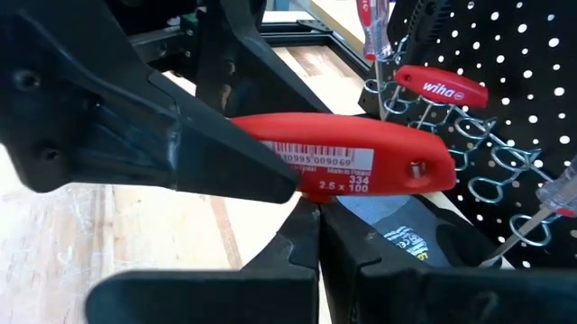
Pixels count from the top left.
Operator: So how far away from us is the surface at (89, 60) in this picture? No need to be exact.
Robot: 7 cm
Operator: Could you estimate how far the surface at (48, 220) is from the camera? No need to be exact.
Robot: 26 cm
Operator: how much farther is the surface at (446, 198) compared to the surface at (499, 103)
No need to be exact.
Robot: 7 cm
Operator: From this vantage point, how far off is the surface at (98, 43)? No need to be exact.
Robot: 7 cm
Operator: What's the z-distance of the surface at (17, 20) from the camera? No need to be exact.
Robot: 6 cm
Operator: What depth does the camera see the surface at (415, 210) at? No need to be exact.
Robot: 29 cm
